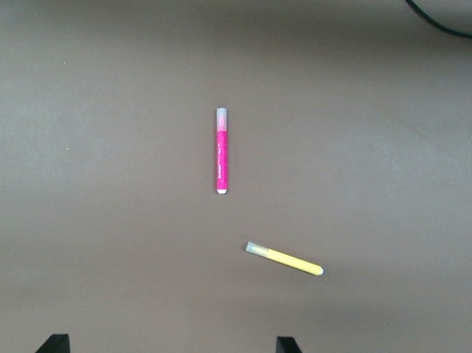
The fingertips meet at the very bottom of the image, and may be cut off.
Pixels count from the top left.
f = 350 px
What distance is the yellow pen at <263, 252> from the robot's fingertips? (in cm) The yellow pen at <263, 252> is 42 cm away.
Where is the pink pen at <221, 113> left-right relative to the gripper fingers, and how far? (in cm) Looks like 5 cm to the right.
Along the gripper's forward direction, how far do the fingertips have left to the pink pen at <221, 113>? (in cm) It's 40 cm.
